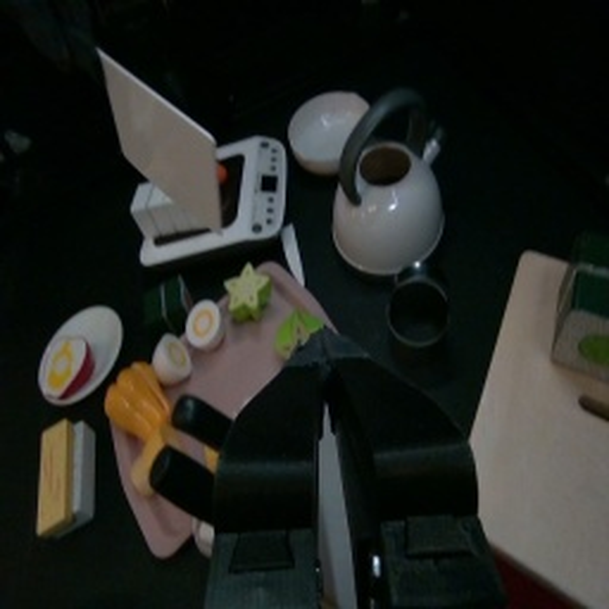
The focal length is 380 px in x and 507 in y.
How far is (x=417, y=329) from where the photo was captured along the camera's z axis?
1.157 ft

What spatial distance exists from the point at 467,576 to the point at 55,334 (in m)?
0.517

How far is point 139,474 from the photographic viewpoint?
0.322 meters

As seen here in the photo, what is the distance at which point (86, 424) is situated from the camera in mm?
385

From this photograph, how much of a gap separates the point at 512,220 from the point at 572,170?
7.8 cm

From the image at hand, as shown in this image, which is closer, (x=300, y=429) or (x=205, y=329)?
(x=300, y=429)

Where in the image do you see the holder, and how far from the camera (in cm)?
(584,329), 18.5 cm

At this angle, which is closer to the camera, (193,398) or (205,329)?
(193,398)

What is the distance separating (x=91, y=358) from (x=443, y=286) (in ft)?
1.191

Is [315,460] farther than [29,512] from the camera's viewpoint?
No

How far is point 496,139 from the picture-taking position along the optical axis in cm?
45.4

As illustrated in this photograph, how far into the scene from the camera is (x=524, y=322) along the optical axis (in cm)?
22.2

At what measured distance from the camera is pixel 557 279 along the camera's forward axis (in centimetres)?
23.0

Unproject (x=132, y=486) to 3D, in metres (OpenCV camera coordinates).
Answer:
(-0.154, 0.116, 0.331)

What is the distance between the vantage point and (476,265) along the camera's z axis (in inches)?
14.75

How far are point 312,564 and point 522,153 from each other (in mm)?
477

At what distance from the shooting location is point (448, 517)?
0.072 metres

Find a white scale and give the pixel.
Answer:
(215, 203)

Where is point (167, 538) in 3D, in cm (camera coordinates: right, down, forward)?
(-11.2, 13.8, 30.4)
